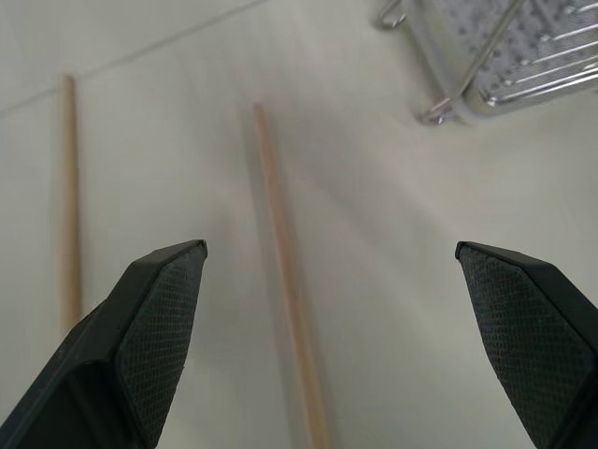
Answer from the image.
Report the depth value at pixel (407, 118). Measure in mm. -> Approximately 159 millimeters.
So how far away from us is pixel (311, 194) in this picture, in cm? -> Approximately 15.0 centimeters.
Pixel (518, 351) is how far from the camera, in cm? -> Approximately 7.5 centimeters.
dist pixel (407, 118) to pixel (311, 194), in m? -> Estimated: 0.055 meters.
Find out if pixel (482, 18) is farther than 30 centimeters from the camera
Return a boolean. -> False
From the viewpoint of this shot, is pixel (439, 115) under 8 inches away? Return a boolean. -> True
